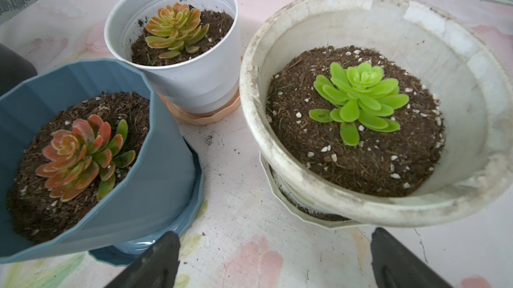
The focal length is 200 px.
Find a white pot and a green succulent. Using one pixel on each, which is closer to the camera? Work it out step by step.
White pot: at (198, 83), depth: about 19.9 cm
Green succulent: at (365, 97), depth: about 13.9 cm
Compare the depths: 13.9 < 19.9
Answer: green succulent
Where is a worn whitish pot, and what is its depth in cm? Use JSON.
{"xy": [416, 35], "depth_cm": 16.3}
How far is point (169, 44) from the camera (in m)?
0.203
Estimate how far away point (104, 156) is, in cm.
15.3
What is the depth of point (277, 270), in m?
0.202
